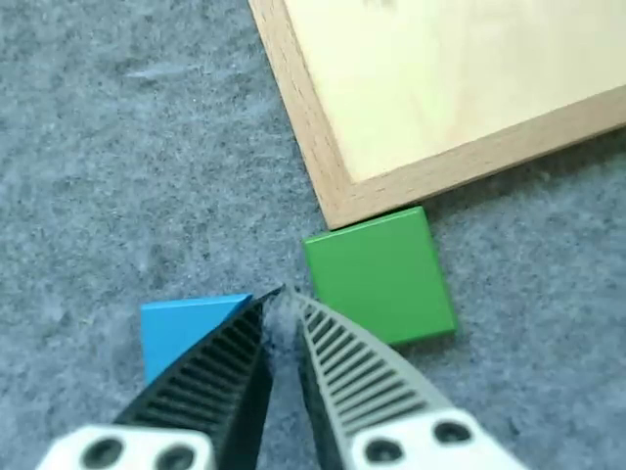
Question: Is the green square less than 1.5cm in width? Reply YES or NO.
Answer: NO

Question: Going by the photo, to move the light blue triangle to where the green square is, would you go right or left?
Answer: right

